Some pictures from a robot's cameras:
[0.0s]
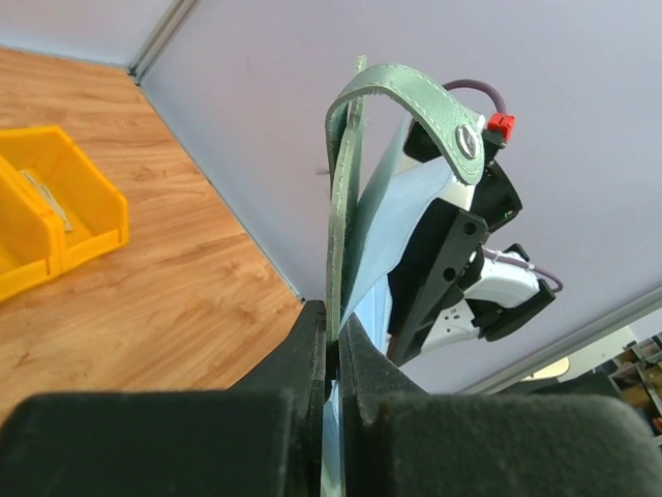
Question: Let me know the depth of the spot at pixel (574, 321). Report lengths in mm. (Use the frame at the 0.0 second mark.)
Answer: 825 mm.

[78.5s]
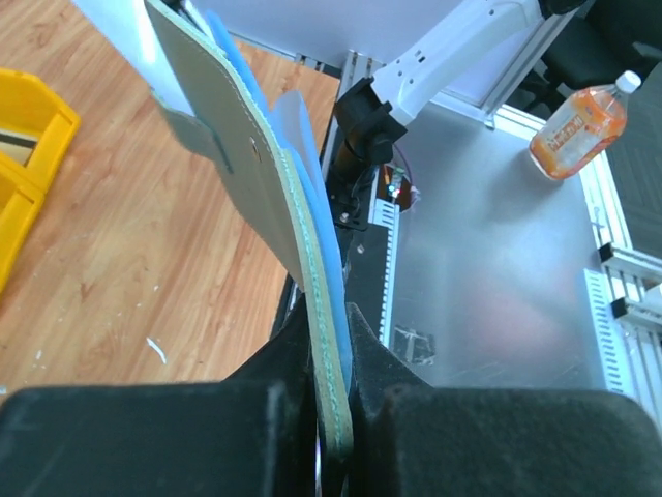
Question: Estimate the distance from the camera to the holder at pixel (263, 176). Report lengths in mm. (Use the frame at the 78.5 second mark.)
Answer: 124 mm.

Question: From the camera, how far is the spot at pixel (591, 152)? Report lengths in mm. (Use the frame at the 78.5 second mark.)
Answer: 769 mm.

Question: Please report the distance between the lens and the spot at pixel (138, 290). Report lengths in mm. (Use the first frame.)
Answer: 648 mm.

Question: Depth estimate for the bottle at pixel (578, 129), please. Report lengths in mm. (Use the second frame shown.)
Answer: 749 mm.

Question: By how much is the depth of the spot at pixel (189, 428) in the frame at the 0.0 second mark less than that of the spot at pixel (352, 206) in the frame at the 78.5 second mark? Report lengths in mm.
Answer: 606 mm.

